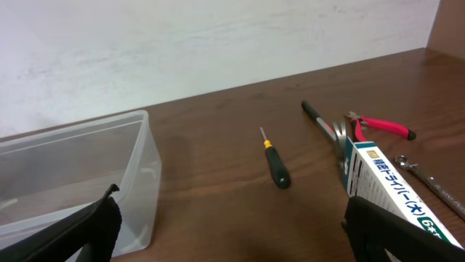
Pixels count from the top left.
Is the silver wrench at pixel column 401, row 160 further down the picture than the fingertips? no
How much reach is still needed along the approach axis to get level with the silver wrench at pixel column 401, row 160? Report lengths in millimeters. 192 millimeters
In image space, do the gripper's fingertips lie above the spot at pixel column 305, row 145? no
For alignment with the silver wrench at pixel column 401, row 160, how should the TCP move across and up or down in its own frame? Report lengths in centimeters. right: 22.3 centimeters, then down: 9.2 centimeters
